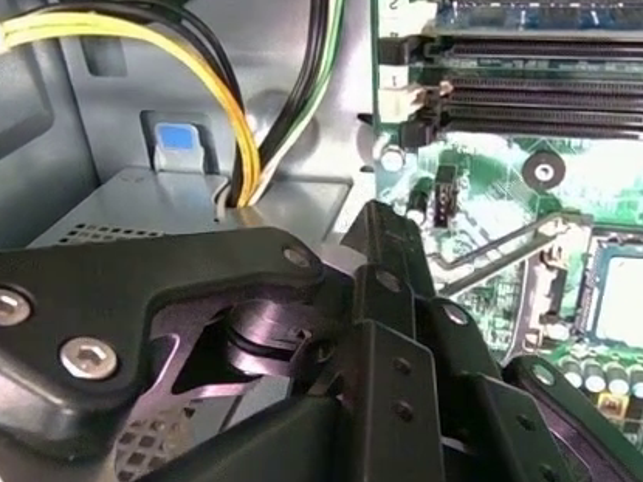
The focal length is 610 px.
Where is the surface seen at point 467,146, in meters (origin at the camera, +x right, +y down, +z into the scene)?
(0.042, -0.027, 0.178)

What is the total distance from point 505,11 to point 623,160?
0.191ft

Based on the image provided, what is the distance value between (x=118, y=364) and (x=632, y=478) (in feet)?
0.268

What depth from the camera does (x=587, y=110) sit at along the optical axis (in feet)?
0.518

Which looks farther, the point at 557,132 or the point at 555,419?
the point at 557,132

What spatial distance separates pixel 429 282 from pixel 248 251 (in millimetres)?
49

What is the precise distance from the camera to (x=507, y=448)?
8.3cm

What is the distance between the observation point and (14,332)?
0.227ft

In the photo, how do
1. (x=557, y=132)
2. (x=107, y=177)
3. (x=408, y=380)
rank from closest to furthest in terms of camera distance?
(x=408, y=380)
(x=557, y=132)
(x=107, y=177)

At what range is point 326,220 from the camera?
0.607ft

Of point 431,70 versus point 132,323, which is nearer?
point 132,323

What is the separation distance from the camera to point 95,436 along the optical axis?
0.068 m

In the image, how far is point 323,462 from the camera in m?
0.075

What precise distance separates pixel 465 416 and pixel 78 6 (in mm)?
105

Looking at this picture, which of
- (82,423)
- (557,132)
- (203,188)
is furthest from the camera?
(203,188)

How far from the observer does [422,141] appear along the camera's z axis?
0.157 metres

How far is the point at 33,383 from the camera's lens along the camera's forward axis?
0.065 metres

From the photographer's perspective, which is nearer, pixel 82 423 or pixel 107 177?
pixel 82 423

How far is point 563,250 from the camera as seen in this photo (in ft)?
0.602

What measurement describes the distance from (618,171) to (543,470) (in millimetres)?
113

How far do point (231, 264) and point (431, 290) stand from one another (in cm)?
5.2

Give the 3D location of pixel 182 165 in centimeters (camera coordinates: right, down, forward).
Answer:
(-4.9, -2.6, 21.9)

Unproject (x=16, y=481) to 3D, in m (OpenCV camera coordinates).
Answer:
(-0.032, 0.025, 0.063)
